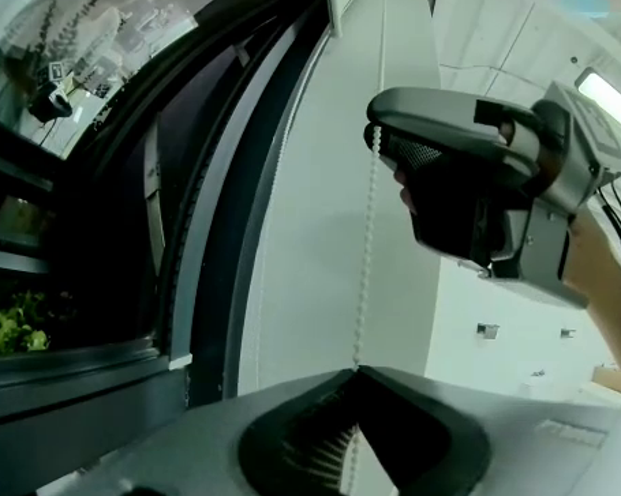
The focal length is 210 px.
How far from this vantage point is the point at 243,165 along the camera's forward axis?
0.840 feet

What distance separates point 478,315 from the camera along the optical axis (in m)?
1.33

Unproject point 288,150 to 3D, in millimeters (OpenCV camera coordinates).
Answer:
(-34, -141, 291)

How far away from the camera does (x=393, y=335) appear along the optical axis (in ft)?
0.67

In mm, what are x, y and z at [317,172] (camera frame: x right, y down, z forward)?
(7, -102, 272)

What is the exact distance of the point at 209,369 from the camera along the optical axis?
0.21 m

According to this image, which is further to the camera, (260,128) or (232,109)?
(260,128)

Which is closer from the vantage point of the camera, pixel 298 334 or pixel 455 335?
pixel 298 334

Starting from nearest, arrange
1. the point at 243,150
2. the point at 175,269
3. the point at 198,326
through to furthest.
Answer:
1. the point at 175,269
2. the point at 198,326
3. the point at 243,150

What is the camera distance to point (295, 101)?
0.927 feet

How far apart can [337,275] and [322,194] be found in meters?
0.11

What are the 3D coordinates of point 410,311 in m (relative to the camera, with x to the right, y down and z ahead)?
(0.110, 0.070, 0.204)

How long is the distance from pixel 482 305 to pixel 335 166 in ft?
6.18

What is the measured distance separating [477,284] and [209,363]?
1.96m

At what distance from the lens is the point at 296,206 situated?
26.7 centimetres

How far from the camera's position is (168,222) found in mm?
243

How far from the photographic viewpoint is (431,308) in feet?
0.65

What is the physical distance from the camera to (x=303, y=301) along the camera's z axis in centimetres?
23.7

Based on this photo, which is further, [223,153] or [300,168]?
[300,168]

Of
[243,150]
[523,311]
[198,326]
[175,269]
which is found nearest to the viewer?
[175,269]

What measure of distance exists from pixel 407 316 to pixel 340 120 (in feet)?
0.95

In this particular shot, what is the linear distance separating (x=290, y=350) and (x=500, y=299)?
201.7cm

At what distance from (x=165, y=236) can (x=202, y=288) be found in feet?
0.26
